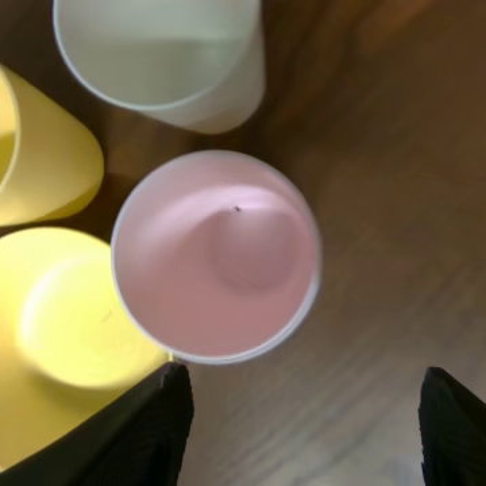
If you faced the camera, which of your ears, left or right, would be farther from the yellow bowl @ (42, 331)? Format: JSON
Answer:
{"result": "left"}
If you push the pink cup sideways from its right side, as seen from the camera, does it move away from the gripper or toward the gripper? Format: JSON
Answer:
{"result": "away from the gripper"}
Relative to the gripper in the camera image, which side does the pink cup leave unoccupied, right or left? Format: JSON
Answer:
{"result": "right"}
